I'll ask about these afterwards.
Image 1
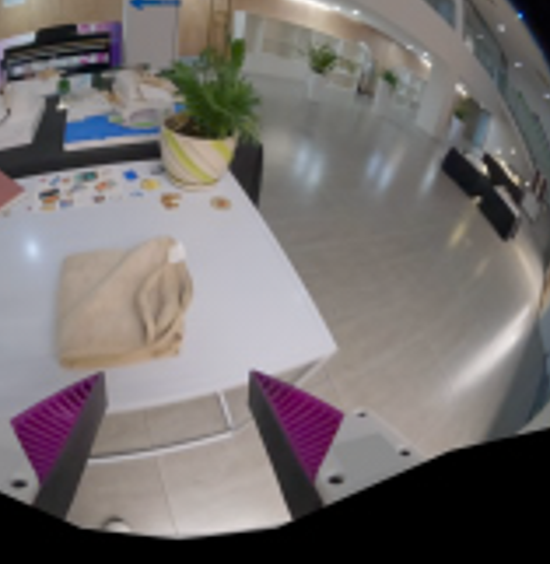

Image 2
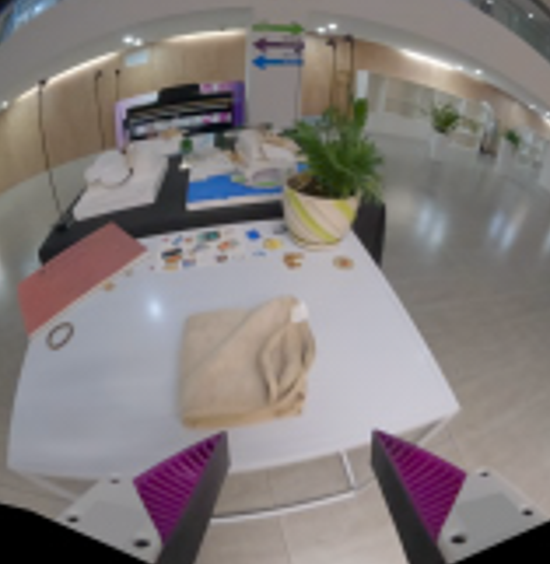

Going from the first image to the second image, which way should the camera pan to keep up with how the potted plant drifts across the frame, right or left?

right

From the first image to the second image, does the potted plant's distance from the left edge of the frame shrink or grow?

grow

